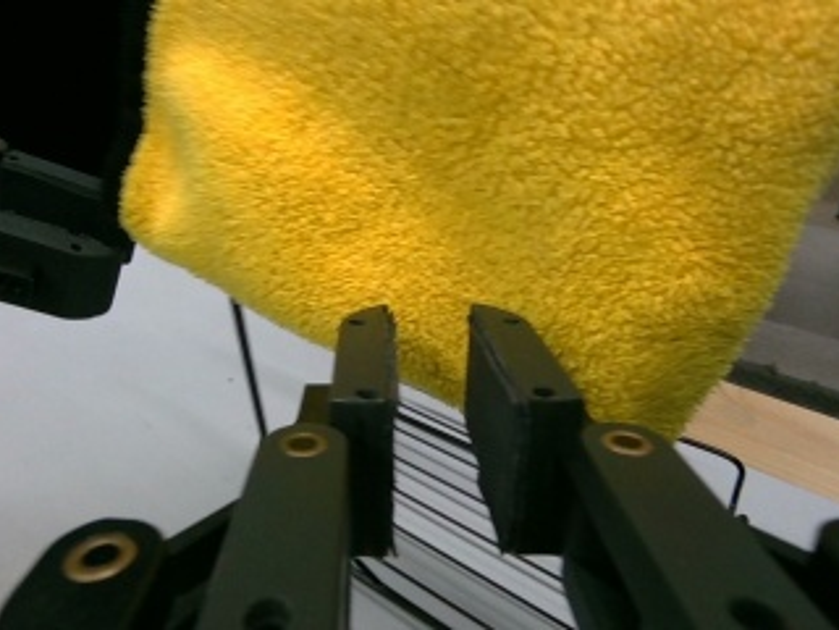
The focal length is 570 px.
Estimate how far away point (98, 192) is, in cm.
16.2
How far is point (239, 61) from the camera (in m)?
0.136
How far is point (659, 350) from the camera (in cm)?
11.1
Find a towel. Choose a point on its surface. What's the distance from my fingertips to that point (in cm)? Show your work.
Where the fingertips would meet: at (424, 347), depth ≈ 11.2 cm
Towel: at (554, 161), depth ≈ 11.3 cm
Forward = object depth − fingertip depth = 11.3 − 11.2 = 0.1 cm
Right of the fingertips ≈ 2.6 cm
Down from the fingertips ≈ -3.7 cm
Distance = √(forward² + right² + down²) = √(0.1² + 2.6² + (-3.7)²) = 4.5 cm
